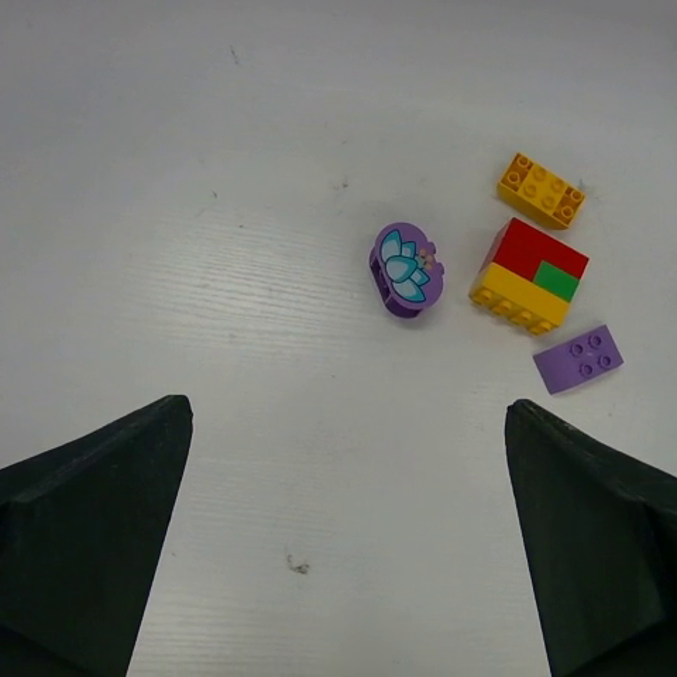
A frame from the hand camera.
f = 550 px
Measuring the purple brick at (578,357)'s sideways offset from the gripper along the camera's left-to-right axis, is it positive or negative?
=> positive
If a gradient fades the image to black at its bottom edge, which of the purple brick at (578,357) or the yellow brick at (540,189) would be dimmed more?
=> the purple brick
Is a rightward sweep from the image centre the one that risks meeting the yellow brick at (540,189)?
=> yes
If you push the purple brick at (578,357) sideways from its right side, as seen from the camera, does it move toward the gripper or away from the gripper?
=> toward the gripper
If someone wants the gripper to touch the yellow brick at (540,189), which way, left or right, should they move it in the camera's view?
=> right
